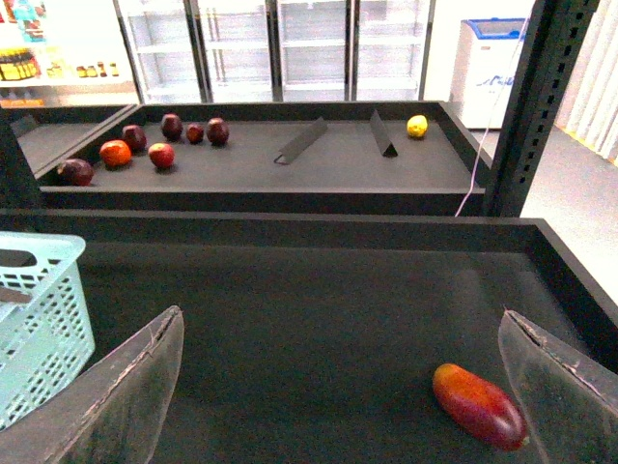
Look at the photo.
<question>Would the horizontal pixel coordinate of the centre be larger than that of the oblong red-orange fruit at (x=477, y=405)?</question>
<answer>no</answer>
<question>Which side of the frame, left or right, holds the basket at (x=45, y=333)?</question>
<answer>left</answer>
<question>If the image were flipped top to bottom before planning, on which side, right or left, would the oblong red-orange fruit at (x=477, y=405) appear?</question>
<answer>right</answer>
<question>In a depth image where larger numbers mean farther from the camera, which would have the larger value, the oblong red-orange fruit at (x=477, y=405) or the orange fruit at (x=114, y=152)?</question>
<answer>the orange fruit</answer>
<question>If you crop this photo a little at a time from the top edge, which of the oblong red-orange fruit at (x=477, y=405) or the apple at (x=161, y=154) gets cut off first?</question>
<answer>the apple</answer>
<question>To focus on the oblong red-orange fruit at (x=477, y=405) instead of the yellow fruit at (x=417, y=123), should a photographer set the lens farther or nearer?</question>
<answer>nearer</answer>
